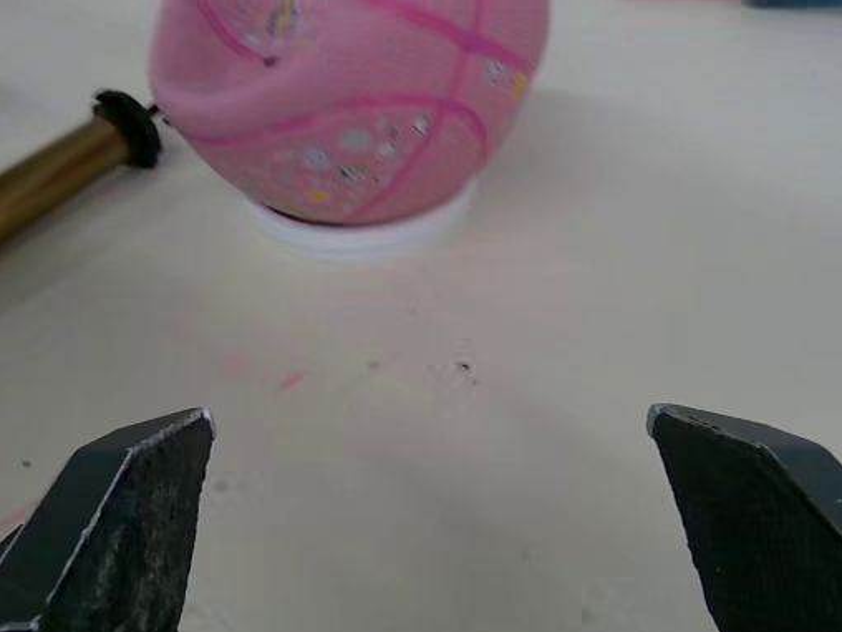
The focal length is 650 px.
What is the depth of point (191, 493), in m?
0.093
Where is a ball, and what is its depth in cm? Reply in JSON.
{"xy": [345, 108], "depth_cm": 22.5}
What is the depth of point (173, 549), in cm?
8.3
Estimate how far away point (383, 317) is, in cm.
27.0
